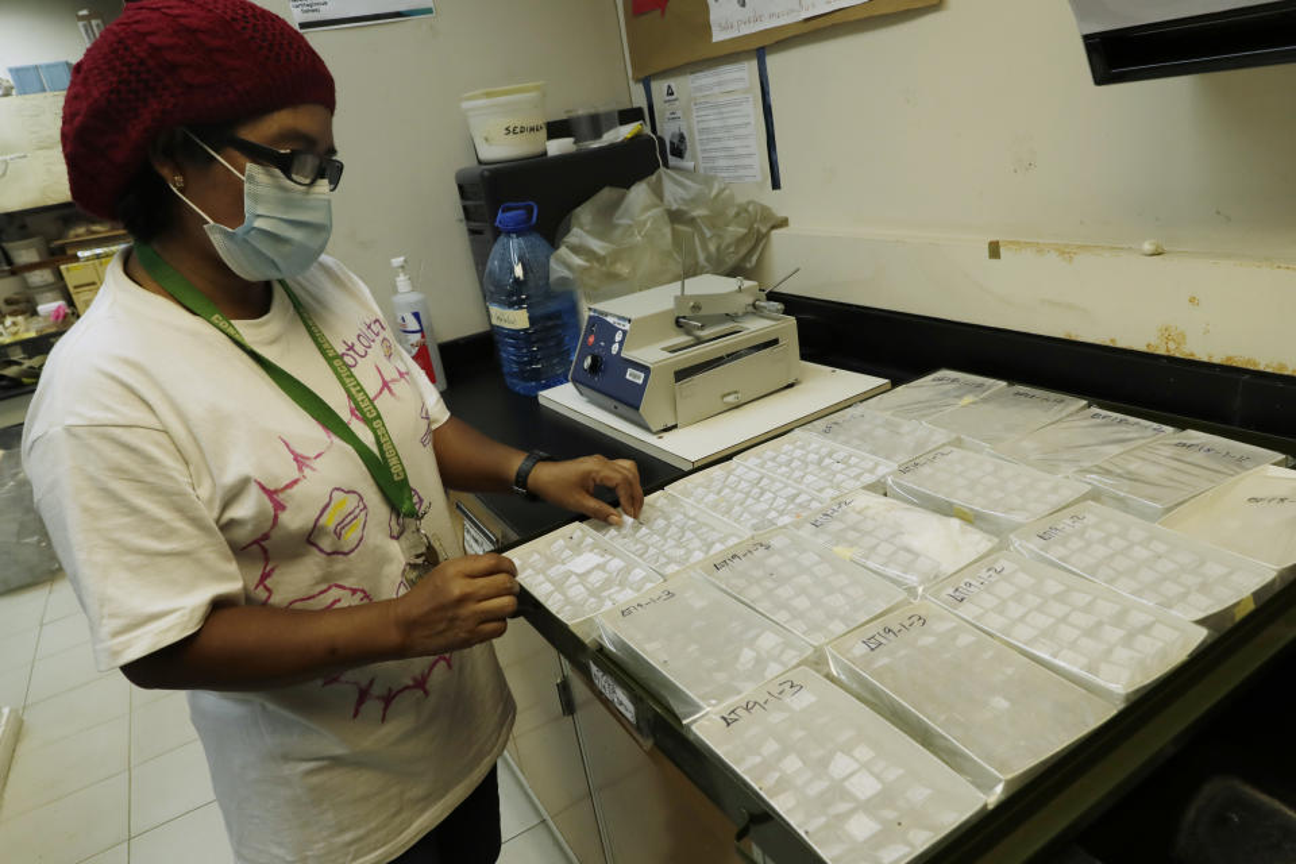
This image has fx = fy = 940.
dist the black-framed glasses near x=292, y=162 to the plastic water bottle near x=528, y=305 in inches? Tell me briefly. 33.9 inches or so.
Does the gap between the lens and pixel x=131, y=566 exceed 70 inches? Nope.
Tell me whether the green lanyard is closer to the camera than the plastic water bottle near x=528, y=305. Yep.
